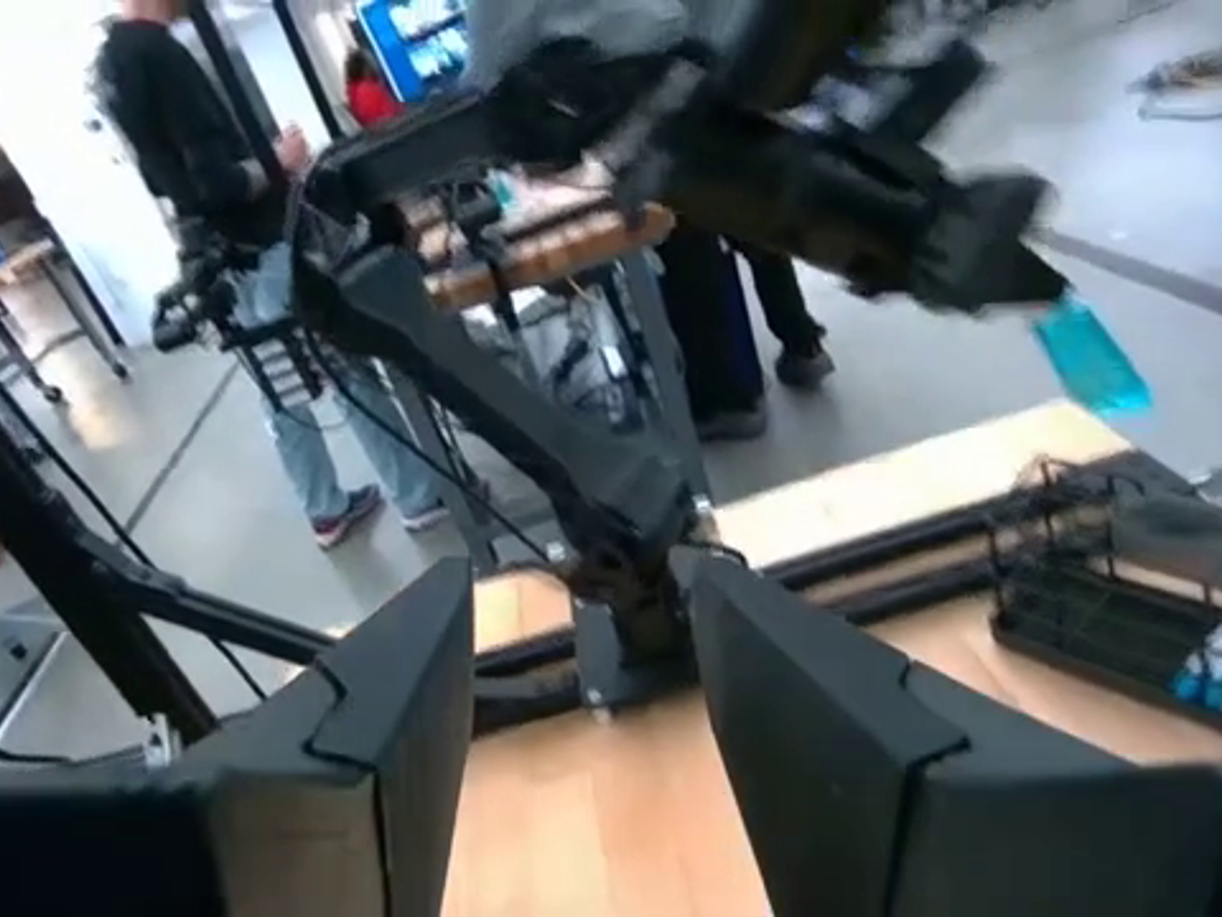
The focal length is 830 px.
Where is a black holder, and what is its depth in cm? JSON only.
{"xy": [1126, 561], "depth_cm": 49.5}
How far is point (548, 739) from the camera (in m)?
0.60
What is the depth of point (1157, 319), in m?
2.19
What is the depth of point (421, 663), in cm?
7.3
